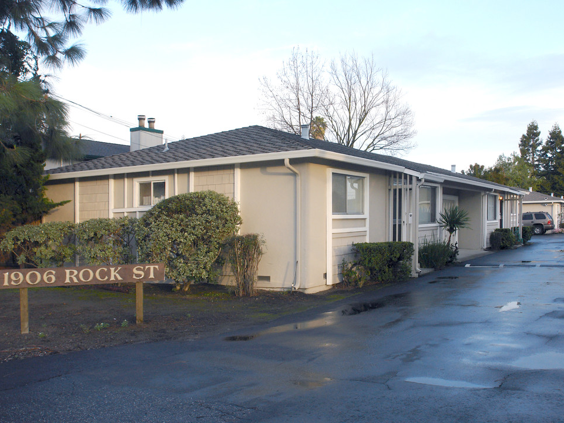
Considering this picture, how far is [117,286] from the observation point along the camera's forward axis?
12.0 meters

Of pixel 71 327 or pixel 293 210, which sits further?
pixel 293 210

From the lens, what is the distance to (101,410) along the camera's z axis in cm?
435

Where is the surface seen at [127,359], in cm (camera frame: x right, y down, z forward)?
(-180, 173, 595)

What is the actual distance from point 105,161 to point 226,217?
6.40 m

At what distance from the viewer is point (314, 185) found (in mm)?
10866

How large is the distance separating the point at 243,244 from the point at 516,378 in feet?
21.0

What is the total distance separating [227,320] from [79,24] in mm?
6983

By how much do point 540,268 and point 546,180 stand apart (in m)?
61.6

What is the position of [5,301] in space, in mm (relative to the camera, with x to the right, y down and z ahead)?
(-5455, 1781, 10108)

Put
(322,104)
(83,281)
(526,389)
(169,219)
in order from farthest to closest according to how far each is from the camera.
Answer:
(322,104) > (169,219) > (83,281) > (526,389)

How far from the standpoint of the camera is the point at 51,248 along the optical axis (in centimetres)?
1241

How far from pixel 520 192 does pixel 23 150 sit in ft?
71.3

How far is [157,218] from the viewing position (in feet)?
35.3

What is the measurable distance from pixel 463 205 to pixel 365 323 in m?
15.6

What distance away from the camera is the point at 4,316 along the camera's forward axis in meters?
8.57

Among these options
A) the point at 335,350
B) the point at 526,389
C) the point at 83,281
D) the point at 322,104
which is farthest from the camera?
the point at 322,104

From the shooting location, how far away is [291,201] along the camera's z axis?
1094 cm

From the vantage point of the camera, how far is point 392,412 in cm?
407

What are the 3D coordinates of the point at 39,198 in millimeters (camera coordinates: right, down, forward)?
(-6774, -369, 14269)

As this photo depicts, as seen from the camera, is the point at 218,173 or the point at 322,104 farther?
the point at 322,104

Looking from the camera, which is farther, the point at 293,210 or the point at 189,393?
the point at 293,210

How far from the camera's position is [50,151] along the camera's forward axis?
526 inches
